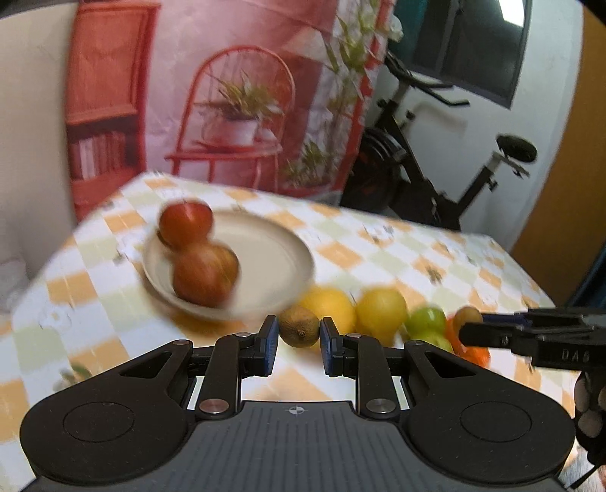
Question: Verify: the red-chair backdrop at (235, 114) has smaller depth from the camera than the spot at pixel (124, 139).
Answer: no

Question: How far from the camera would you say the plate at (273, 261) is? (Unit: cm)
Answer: around 35 centimetres

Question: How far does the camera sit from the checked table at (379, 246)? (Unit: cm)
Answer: around 46 centimetres

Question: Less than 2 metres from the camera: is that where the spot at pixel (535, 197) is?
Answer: yes

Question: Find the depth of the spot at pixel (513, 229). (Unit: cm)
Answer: around 122 centimetres

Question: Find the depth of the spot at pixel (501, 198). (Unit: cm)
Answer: around 122 centimetres

